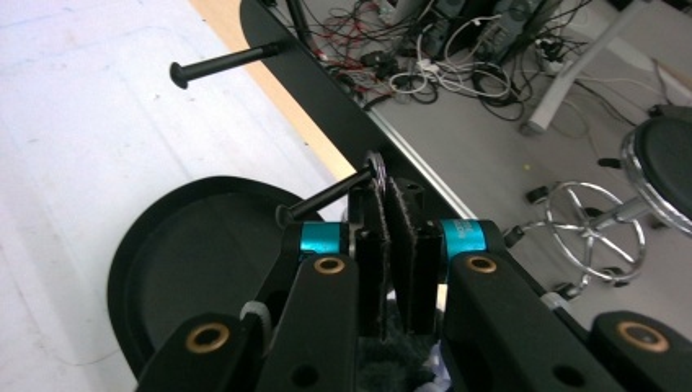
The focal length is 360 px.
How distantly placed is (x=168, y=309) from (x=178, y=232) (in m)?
0.058

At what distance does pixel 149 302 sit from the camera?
0.826ft

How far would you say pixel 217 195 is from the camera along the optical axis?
11.57 inches

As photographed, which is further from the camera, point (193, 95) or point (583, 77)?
point (583, 77)

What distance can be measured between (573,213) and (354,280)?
1.401m

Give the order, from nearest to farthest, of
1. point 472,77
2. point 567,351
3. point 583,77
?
point 567,351 → point 472,77 → point 583,77

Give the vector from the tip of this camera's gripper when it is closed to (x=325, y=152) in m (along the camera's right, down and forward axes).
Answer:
(-0.029, -0.048, 0.237)

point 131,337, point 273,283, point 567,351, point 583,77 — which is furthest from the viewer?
point 583,77

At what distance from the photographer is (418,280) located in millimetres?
82

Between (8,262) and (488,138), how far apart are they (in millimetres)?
1376

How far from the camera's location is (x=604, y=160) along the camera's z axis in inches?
34.72

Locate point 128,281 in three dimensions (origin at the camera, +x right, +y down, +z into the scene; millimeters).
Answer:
(-156, 62, 251)

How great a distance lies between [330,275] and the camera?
6.8 centimetres

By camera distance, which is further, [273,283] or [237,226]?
[237,226]

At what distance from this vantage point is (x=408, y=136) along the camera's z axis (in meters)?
1.280

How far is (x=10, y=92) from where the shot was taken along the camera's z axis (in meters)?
0.309

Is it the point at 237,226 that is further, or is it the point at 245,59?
the point at 237,226

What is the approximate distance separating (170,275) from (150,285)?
0.047ft

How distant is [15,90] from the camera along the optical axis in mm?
310

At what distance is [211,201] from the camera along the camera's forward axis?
0.964 ft

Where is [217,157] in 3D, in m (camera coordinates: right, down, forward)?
(-0.116, -0.034, 0.320)

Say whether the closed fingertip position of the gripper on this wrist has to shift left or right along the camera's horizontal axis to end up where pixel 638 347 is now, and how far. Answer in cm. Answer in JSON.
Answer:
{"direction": "right", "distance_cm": 3.4}

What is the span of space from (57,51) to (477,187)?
3.793ft

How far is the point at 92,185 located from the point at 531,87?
1690 mm

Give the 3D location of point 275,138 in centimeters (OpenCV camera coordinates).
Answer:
(-6.9, -5.5, 34.3)

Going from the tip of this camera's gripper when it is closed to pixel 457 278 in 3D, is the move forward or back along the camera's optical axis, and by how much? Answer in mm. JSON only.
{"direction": "back", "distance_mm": 45}

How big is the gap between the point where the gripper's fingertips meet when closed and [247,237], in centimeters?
20.0
